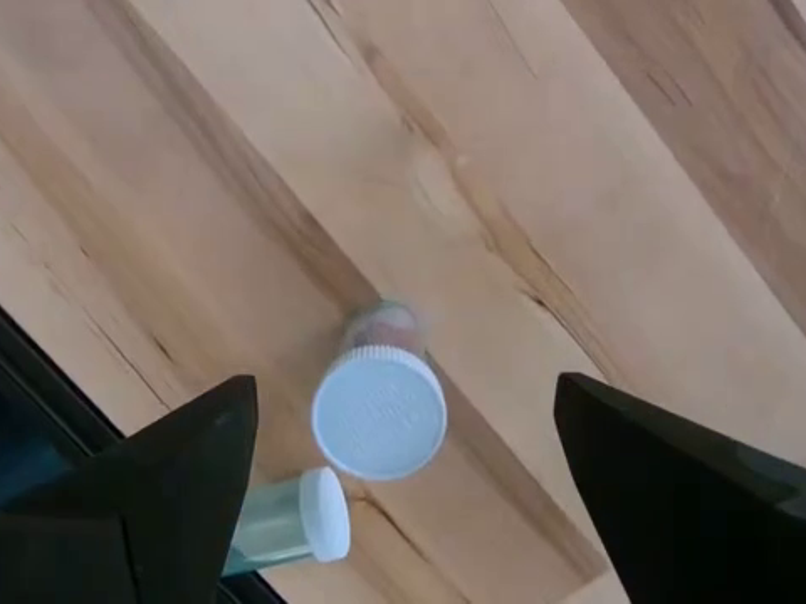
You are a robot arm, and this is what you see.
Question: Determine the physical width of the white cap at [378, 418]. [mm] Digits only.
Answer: 26

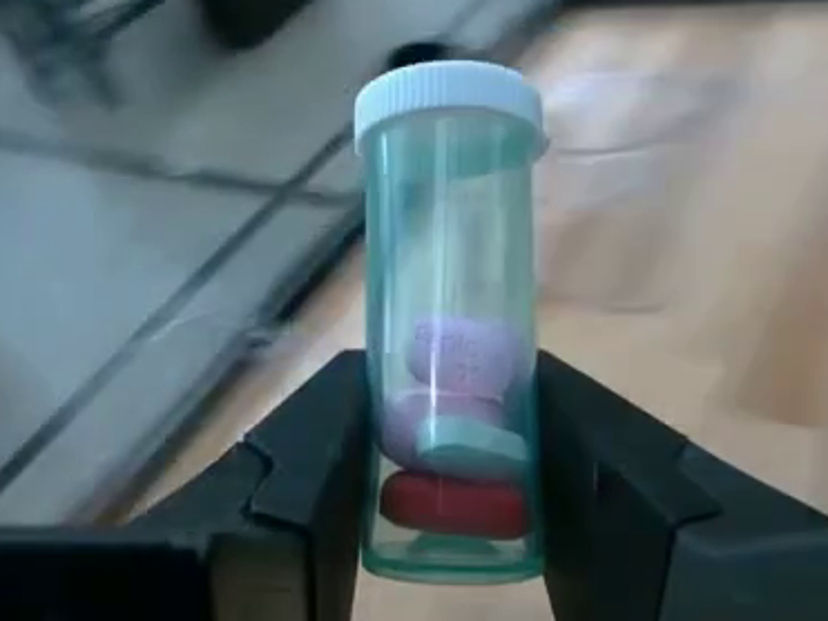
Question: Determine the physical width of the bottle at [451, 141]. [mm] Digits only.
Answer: 22

